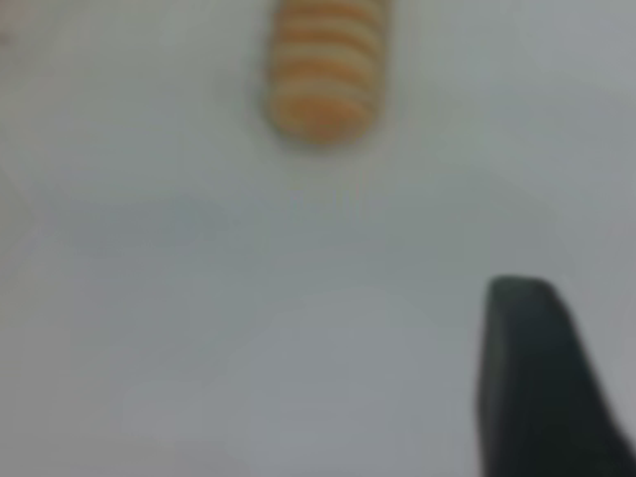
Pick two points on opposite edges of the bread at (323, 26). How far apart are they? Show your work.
True size: about 6.6 cm
Edges: (270, 22), (388, 31)
Size in pixels = sqrt((388 - 270)^2 + (31 - 22)^2) = 118 px
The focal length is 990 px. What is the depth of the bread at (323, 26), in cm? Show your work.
Depth = focal length * true size / size in pixels = 990 * 6.6 / 118 = 55.4 cm
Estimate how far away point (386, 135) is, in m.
0.522
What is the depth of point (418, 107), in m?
0.532
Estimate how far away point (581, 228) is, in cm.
49.2
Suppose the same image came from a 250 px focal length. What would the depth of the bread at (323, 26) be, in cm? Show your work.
Depth = focal length * true size / size in pixels = 250 * 6.6 / 118 = 14.0 cm
